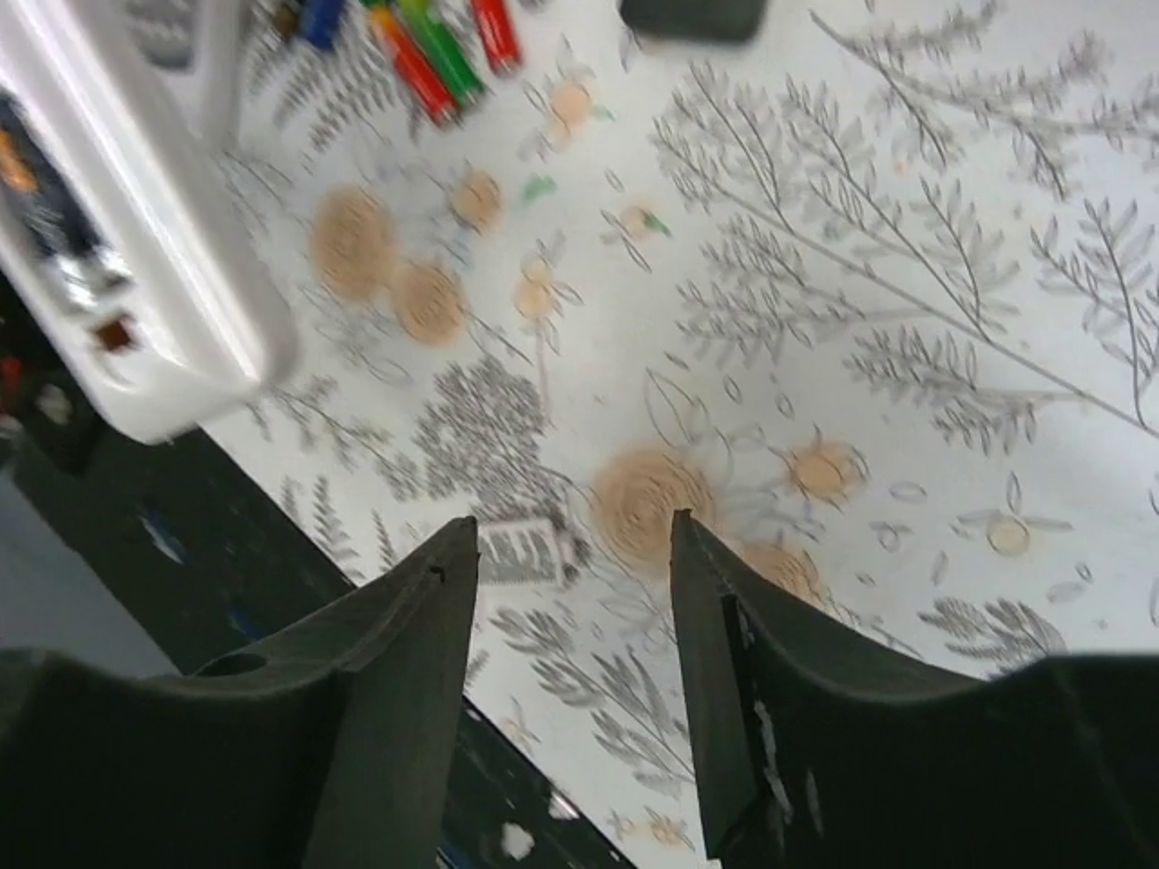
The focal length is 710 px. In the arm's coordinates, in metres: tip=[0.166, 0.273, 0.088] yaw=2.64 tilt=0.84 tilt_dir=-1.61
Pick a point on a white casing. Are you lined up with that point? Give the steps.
White casing: pixel (207, 308)
Spot straight below the gripper: (688, 473)
Gap right in the picture ≈ -0.052 m
Gap up in the picture ≈ 0.045 m
Picture right, in the arm's axes = (cos(yaw), sin(yaw)) = (cos(2.64), sin(2.64)) = (-0.877, 0.481)
Picture up, in the arm's axes = (-sin(yaw), cos(yaw)) = (-0.481, -0.877)
Move = gap right * picture right + gap up * picture up = -0.052 * (-0.877, 0.481) + 0.045 * (-0.481, -0.877) = (0.024, -0.064) m
Target = tip + move = (0.166, 0.273) + (0.024, -0.064) = (0.190, 0.209) m
Distance to move = sqrt(0.024^2 + (-0.064)^2) = 0.068 m
Lined up (within 0.02 m)? 0.068 >= 0.02, so no
